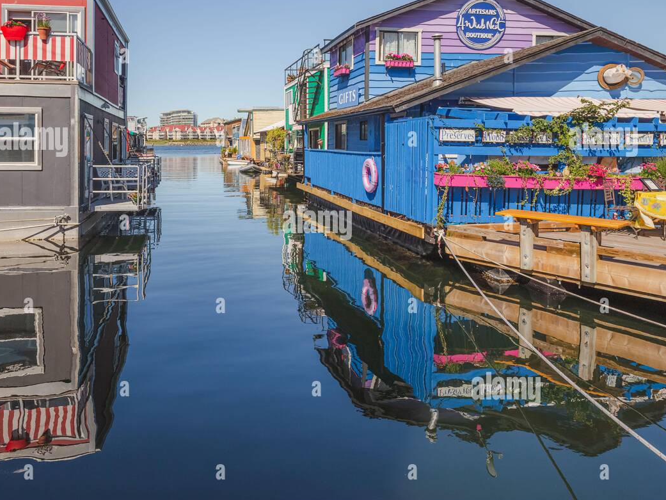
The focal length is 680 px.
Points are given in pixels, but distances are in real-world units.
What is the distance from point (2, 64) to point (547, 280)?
14.9 meters

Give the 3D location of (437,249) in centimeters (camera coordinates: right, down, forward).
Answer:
(241, -1, 1571)

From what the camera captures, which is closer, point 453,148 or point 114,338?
point 114,338

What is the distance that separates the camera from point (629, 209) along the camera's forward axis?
15672mm

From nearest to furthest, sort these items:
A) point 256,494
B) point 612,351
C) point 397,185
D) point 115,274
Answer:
point 256,494
point 612,351
point 115,274
point 397,185

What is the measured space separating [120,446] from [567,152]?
1294 centimetres

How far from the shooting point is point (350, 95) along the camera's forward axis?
90.9 ft

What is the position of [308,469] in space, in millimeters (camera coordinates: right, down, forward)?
(-218, 1967, 6086)

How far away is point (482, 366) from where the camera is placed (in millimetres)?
9238

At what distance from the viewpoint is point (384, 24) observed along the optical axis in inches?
991

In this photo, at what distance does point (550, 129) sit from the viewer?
16.1 meters

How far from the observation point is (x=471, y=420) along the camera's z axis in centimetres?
731

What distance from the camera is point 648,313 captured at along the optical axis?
11259 millimetres

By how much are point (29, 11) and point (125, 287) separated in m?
11.7

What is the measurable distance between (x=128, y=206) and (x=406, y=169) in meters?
7.50

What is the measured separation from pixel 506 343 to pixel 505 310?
1939mm

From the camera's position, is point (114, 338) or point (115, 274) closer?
point (114, 338)

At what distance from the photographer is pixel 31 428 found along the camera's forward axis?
22.5ft

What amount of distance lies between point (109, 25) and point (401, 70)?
36.1ft

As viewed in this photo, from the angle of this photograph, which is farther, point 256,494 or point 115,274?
point 115,274

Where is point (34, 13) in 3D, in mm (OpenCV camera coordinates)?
(-9118, -7224, 20591)

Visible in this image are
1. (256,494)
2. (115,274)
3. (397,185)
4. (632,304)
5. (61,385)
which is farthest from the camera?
(397,185)

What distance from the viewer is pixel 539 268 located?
12566 millimetres
